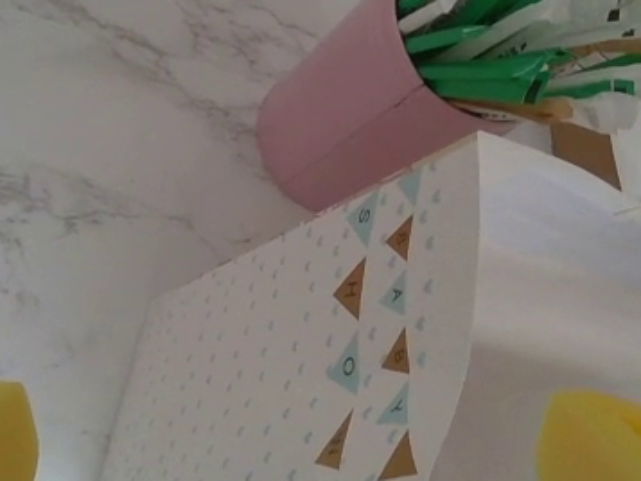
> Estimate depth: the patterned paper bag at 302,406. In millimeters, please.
Approximately 202mm.
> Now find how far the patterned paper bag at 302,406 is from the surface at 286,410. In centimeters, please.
Approximately 0.9cm.
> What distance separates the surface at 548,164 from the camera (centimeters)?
Around 17.4cm.
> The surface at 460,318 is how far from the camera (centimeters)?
Maybe 15.5cm.
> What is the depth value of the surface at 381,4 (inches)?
That's 13.1in.
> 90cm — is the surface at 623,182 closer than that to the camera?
yep
